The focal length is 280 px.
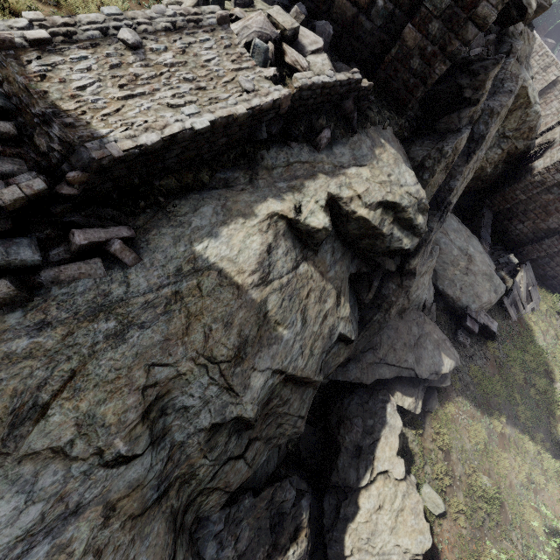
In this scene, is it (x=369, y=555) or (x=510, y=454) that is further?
(x=510, y=454)

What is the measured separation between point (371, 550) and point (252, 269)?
850 centimetres

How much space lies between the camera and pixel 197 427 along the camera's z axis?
3.75m

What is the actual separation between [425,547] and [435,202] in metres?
10.1

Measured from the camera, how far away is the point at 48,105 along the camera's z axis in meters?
3.26

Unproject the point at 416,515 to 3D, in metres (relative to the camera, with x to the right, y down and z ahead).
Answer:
(3.80, 6.58, 7.81)

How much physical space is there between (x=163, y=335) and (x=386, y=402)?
8531 mm

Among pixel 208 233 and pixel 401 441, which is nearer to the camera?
pixel 208 233

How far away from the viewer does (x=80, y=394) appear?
298 centimetres

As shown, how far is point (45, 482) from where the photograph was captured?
2.76 metres

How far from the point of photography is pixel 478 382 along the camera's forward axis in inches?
573

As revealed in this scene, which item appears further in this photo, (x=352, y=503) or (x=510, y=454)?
(x=510, y=454)

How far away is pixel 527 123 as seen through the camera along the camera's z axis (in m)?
15.6

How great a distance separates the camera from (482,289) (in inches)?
609

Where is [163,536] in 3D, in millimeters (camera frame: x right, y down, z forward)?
(-1428, 3139, 3422)

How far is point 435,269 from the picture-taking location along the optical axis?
51.0 ft

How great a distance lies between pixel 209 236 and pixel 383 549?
929cm

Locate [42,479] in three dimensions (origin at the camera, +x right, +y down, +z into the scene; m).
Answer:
(-2.34, 1.96, 2.76)

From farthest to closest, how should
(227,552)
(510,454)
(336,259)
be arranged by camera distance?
(510,454)
(336,259)
(227,552)

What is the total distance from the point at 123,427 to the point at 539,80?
4660 cm

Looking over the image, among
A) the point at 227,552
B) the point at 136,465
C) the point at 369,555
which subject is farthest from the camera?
the point at 369,555

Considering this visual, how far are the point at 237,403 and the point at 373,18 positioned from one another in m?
8.77

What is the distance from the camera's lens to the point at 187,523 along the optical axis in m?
3.93
